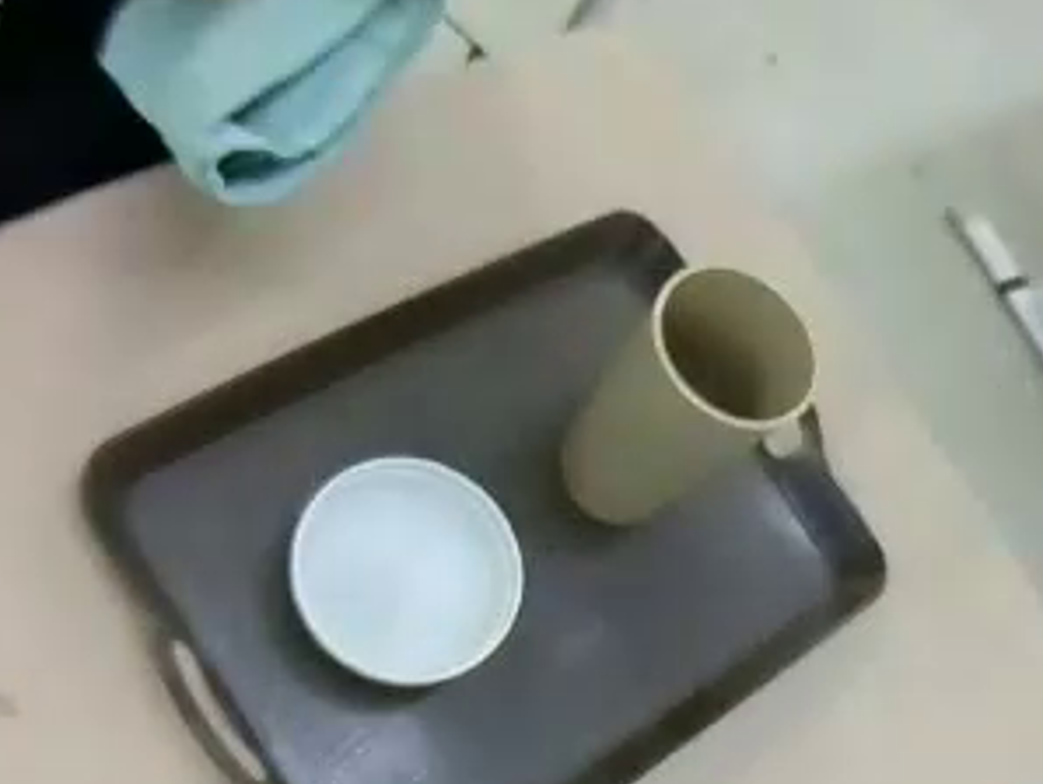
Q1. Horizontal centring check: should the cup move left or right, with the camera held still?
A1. Left.

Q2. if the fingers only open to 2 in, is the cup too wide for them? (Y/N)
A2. Y.

